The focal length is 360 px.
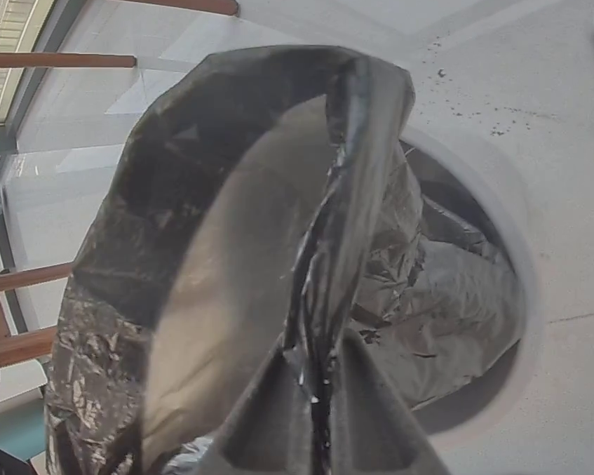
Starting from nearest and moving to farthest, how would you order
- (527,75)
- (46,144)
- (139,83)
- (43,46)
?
(527,75), (139,83), (43,46), (46,144)

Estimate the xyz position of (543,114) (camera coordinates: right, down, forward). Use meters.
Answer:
(0.253, -0.114, 0.306)

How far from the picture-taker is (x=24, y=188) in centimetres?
160.3

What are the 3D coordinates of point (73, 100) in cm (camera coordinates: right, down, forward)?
(-70.5, -38.7, 98.1)

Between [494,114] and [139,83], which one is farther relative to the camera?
[139,83]

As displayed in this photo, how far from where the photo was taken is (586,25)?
24.9cm

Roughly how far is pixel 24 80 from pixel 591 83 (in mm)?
1756

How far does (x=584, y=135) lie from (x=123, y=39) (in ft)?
2.98

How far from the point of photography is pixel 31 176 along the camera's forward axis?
4.824 feet

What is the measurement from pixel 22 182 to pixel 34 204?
0.22 metres

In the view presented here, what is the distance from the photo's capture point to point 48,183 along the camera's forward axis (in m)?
1.30

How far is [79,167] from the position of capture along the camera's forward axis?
1040 millimetres

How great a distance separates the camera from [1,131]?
5.001 ft

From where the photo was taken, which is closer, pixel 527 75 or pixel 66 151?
pixel 527 75

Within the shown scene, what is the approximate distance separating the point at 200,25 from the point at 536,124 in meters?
0.56

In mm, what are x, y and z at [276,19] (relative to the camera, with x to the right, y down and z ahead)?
(-34, -311, 465)

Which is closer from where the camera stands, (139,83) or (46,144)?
(139,83)

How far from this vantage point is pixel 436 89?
0.36 meters

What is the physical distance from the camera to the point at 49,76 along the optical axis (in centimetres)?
111.6

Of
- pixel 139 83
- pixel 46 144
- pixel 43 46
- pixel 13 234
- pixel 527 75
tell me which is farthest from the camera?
pixel 13 234

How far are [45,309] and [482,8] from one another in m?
2.33

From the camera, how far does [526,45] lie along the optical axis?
11.50 inches

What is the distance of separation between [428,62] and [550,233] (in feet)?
0.77
